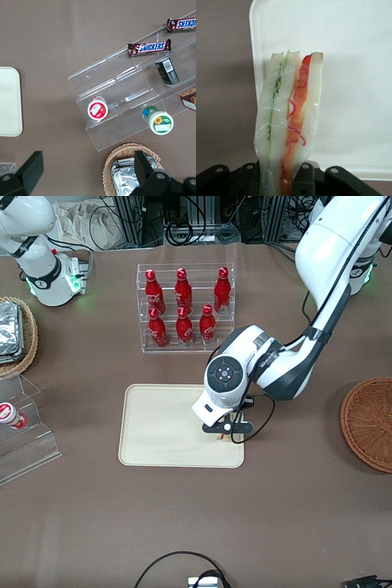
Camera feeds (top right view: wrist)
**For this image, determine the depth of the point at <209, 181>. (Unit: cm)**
Somewhere near 10.1 cm.

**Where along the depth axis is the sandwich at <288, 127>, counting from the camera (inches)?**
Close to 4.8 in.

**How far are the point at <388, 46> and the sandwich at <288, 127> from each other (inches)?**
Looks like 6.8 in.

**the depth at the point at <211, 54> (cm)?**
23.2 cm from the camera.

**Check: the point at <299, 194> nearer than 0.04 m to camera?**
no

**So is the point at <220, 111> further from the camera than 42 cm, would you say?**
no

